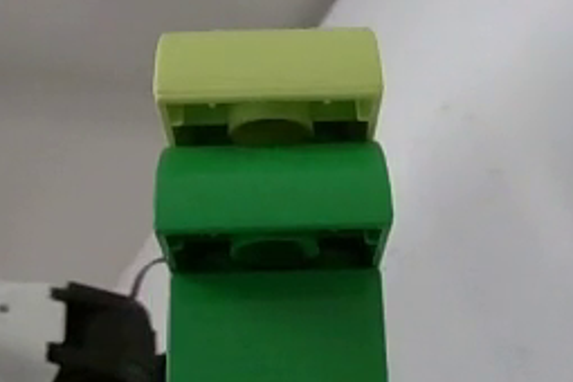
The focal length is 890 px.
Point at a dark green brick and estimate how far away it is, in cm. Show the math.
Pixel: (239, 207)
Edge pixels: (155, 209), (391, 205)
Apparent span = √((391 − 155)² + (209 − 205)²) = 236 px
Physical span ≈ 3.2 cm
Distance = focal length × physical span / apparent span = 890 × 3.2 / 236 = 12.1 cm
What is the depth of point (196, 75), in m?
0.122
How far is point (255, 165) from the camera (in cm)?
12.3
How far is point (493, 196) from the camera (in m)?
0.477
